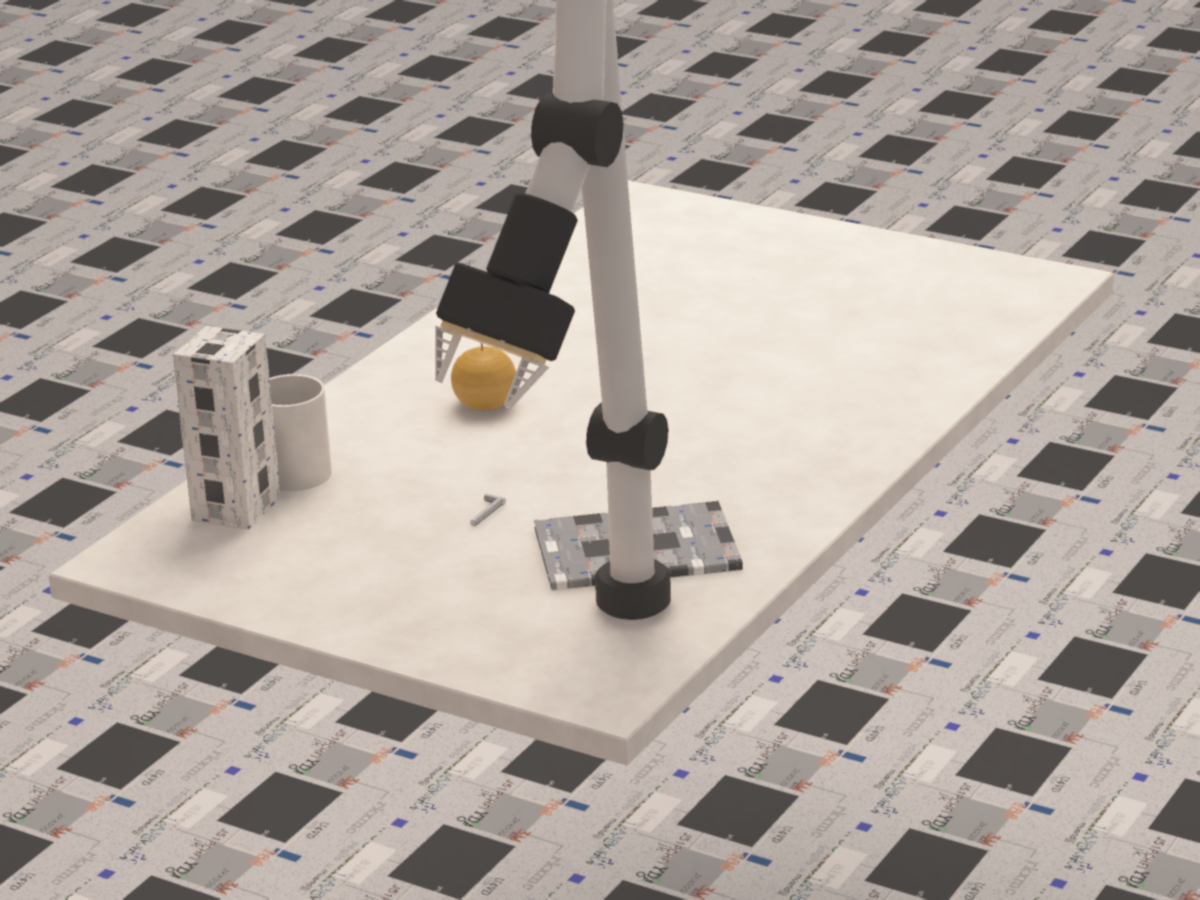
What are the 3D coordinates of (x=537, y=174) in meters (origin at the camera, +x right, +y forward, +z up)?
(-0.054, 2.682, 0.238)

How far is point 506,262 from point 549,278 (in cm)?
4.1

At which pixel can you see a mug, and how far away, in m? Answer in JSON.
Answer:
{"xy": [300, 431], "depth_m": 3.297}

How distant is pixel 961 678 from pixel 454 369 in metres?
1.491

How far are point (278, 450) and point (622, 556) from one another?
1.518 ft

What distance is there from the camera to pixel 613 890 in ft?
13.928

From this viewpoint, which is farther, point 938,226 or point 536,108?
point 938,226

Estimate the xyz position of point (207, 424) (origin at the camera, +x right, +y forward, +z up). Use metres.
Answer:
(-0.406, 3.211, 0.026)

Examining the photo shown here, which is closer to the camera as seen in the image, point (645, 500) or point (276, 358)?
point (645, 500)

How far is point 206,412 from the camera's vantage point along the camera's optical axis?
3.205 metres

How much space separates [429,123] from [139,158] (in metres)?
0.638

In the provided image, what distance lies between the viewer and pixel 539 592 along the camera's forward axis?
3.114m

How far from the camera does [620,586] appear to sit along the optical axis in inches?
120.01

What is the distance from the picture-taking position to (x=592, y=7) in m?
2.697

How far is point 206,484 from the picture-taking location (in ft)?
10.652

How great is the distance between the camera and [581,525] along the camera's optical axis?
3216mm

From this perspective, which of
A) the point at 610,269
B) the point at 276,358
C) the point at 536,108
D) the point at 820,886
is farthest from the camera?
the point at 276,358

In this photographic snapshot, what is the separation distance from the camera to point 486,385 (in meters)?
3.442

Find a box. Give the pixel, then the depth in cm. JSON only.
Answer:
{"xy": [227, 427], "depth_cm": 320.3}
